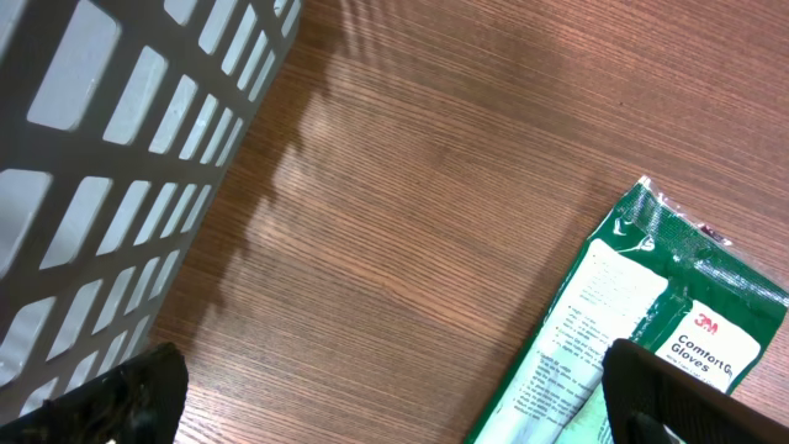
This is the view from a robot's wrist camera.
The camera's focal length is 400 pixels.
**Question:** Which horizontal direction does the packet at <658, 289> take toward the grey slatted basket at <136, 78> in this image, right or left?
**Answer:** Left

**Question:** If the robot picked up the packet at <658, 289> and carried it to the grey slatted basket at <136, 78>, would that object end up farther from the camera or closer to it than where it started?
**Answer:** Closer

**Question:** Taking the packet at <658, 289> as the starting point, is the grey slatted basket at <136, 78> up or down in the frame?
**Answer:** Up

